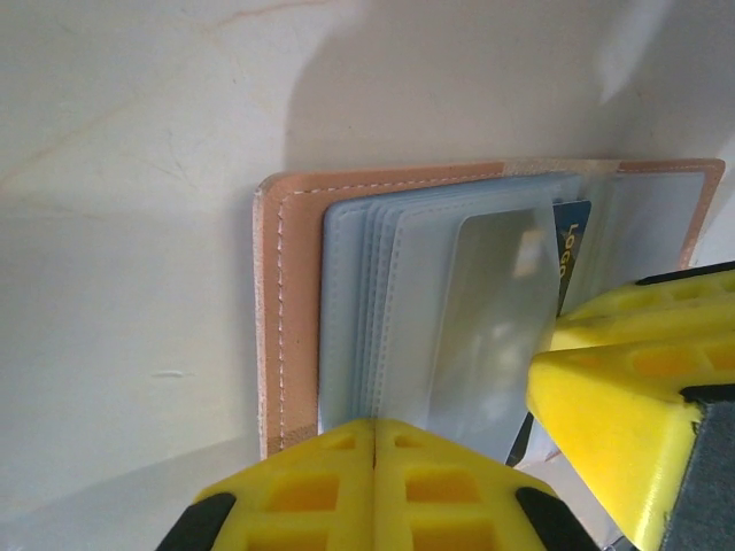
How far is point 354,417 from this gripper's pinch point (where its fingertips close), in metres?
0.008

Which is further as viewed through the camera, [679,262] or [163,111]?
[679,262]

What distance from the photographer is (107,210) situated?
62 mm

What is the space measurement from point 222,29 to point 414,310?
0.055 m

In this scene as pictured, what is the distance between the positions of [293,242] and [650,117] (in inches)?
4.70

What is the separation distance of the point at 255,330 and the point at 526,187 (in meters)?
0.063

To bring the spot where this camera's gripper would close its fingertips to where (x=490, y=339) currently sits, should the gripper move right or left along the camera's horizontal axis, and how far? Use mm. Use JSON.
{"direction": "right", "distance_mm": 27}

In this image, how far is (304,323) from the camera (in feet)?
0.264

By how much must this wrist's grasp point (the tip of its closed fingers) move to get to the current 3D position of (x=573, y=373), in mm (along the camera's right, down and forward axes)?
(43, -13, 4)

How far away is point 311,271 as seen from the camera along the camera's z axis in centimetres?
7.8

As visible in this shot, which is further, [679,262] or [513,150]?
[679,262]

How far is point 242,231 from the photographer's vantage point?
7.4cm

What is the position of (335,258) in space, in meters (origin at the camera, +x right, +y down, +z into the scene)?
(-0.005, -0.003, 0.077)

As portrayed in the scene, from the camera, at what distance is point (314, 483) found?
72 millimetres

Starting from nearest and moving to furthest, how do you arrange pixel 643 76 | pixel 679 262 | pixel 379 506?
pixel 379 506
pixel 643 76
pixel 679 262

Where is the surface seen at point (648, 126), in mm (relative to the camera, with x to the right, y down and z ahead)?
(83, -44, 133)

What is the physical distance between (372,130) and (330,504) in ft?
0.208

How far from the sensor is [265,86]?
6.8 cm

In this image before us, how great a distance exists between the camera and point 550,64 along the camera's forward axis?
10.1 centimetres

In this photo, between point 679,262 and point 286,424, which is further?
point 679,262

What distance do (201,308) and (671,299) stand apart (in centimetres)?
11.7

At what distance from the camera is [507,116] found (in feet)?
0.325

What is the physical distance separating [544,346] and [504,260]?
0.037 metres

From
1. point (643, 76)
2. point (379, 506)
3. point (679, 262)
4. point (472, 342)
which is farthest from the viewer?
point (679, 262)

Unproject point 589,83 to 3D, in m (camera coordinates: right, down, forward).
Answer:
(0.055, -0.047, 0.111)

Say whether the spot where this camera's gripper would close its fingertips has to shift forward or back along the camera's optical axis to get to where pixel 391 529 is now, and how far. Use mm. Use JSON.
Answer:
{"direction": "back", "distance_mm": 38}

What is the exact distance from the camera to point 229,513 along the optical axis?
5.9 centimetres
